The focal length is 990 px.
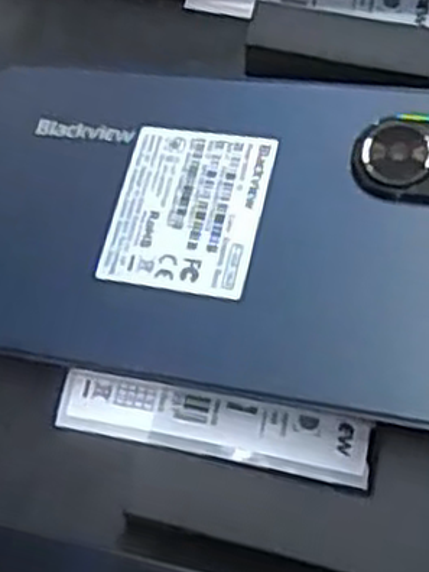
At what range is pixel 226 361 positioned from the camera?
0.699ft

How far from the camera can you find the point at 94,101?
245 mm

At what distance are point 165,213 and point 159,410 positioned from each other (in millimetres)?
45

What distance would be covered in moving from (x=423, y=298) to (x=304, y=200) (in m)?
0.035

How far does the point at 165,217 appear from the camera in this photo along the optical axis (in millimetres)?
228

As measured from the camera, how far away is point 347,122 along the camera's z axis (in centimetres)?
22.6

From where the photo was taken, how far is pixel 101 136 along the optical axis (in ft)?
0.795

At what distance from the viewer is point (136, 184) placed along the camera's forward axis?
0.767 feet

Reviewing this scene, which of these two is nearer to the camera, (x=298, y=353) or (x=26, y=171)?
(x=298, y=353)

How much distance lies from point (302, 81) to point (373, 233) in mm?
44

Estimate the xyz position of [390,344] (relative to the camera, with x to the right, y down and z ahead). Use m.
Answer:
(0.036, 0.012, 0.205)

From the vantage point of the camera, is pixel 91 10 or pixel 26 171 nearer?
pixel 26 171

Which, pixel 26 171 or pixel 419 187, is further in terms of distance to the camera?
pixel 26 171

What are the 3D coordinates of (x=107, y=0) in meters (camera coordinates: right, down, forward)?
(-0.030, -0.081, 0.273)

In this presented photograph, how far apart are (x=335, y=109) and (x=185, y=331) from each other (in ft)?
0.206

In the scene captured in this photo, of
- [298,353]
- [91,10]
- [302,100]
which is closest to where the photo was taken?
[298,353]

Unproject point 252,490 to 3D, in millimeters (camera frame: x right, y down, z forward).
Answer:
(8, 41, 210)

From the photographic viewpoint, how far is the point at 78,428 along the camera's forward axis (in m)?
0.235

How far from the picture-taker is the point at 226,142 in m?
0.231

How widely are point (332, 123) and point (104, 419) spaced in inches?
3.41

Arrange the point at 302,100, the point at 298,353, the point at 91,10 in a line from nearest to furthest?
the point at 298,353 < the point at 302,100 < the point at 91,10

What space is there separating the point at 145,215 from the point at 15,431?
0.058 metres

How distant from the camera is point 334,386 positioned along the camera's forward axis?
0.669ft
